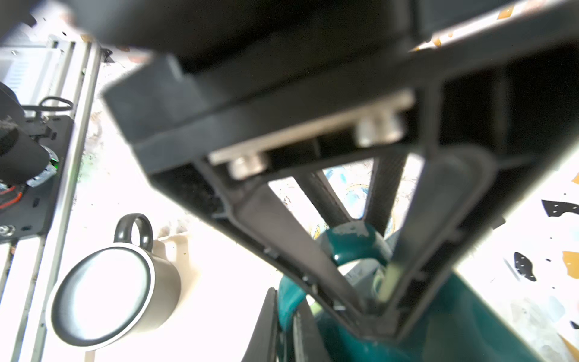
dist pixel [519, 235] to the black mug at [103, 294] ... 65.1cm
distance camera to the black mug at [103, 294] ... 18.2cm
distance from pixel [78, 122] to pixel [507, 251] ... 85.1cm
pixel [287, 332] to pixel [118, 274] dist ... 19.7cm
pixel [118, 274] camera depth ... 19.0cm
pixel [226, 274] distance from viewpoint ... 29.0cm
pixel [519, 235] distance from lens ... 39.4cm
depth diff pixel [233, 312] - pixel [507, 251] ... -14.1cm
